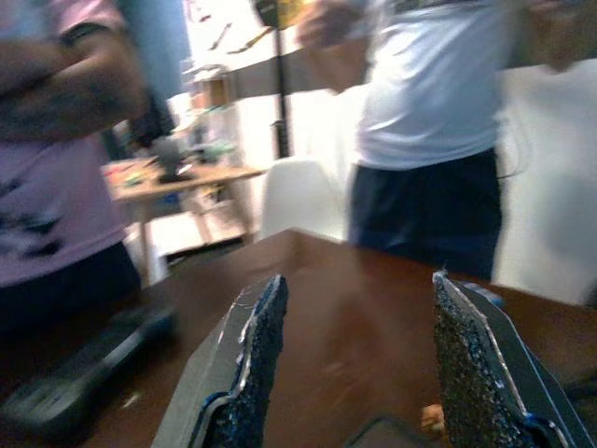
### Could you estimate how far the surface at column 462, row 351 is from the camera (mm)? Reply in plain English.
83mm.

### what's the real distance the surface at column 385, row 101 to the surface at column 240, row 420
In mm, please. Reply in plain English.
I get 821mm.

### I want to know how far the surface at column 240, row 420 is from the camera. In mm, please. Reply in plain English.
Looks like 67mm.

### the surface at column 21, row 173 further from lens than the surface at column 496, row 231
no

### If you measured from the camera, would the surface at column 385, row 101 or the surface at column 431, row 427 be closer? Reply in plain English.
That's the surface at column 431, row 427.

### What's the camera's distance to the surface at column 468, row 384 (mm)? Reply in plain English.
Estimated at 79mm.

